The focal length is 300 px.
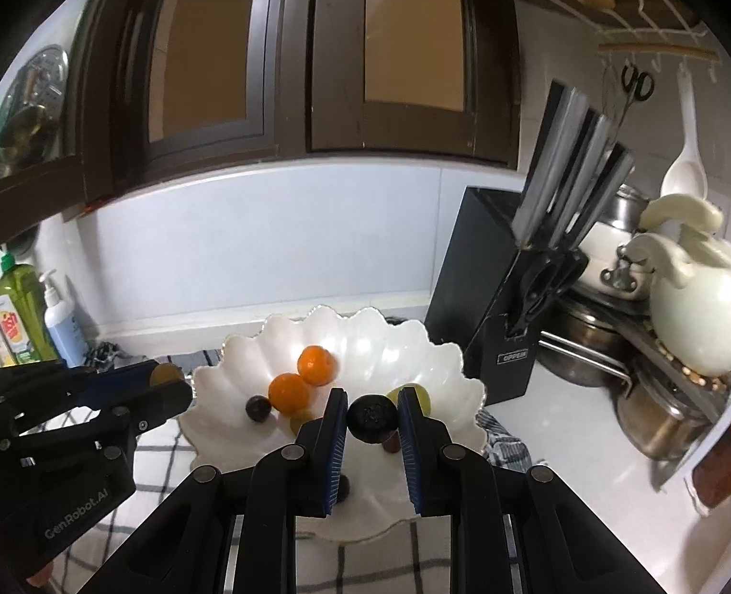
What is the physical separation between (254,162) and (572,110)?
1.289 feet

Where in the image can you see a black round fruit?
(371, 417)

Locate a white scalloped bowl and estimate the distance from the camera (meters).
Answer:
(444, 365), 0.300 meters

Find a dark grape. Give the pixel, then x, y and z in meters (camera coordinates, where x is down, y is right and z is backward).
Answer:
(258, 409), at (0.115, -0.112, -0.277)

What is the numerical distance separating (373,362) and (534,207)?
251 mm

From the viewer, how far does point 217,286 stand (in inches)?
15.05

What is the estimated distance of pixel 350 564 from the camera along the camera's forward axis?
0.158m

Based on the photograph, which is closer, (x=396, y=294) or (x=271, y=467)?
(x=271, y=467)

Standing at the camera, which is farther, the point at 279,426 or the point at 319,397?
the point at 319,397

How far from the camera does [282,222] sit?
14.26 inches

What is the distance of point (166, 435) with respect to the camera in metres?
0.256

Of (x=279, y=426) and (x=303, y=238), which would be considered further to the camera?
(x=303, y=238)

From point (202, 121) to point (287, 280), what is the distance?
1.107ft

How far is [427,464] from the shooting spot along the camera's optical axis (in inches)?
2.73

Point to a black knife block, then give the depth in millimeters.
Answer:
(502,294), 240 millimeters

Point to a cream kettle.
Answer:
(693, 313)

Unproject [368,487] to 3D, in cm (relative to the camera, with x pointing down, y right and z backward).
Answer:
(16.6, 0.2, -21.9)

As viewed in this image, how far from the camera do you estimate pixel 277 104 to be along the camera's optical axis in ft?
1.144

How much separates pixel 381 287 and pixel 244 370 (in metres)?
0.226

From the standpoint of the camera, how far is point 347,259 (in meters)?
0.405

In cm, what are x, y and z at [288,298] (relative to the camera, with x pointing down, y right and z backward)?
(0.2, -11.1, -41.5)

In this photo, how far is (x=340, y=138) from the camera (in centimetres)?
38.2
